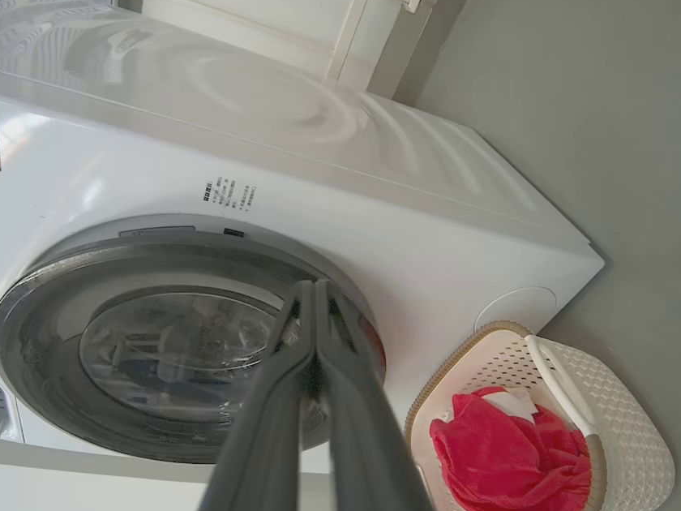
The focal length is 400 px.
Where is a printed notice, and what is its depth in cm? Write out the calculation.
Pixel: (228, 193)
Edges: (205, 187), (254, 199)
Apparent size = √((254 − 205)² + (199 − 187)²) = 50 px
True size ≈ 4.9 cm
Depth = focal length × true size ÷ apparent size = 400 × 4.9 ÷ 50 = 39.2 cm
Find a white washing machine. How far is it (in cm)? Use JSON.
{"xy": [120, 177], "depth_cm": 37.8}
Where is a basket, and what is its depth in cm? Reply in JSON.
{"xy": [506, 357], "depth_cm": 49.8}
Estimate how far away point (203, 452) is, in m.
0.617
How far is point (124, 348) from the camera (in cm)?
52.4
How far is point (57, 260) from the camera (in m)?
0.376
